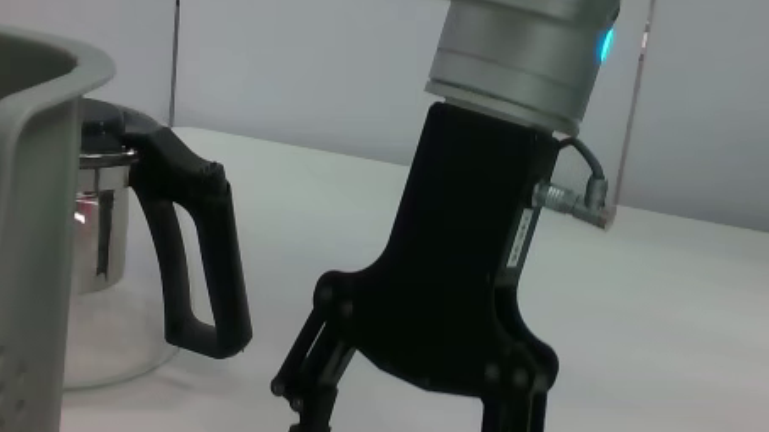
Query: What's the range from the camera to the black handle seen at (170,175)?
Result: Depth: 46.0 centimetres.
